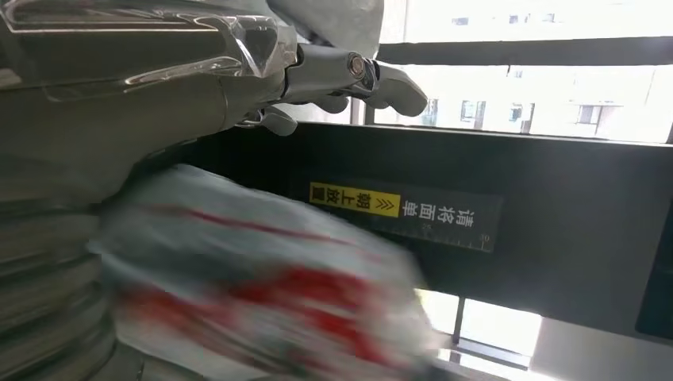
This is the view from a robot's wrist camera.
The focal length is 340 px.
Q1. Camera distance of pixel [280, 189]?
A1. 38.0 cm

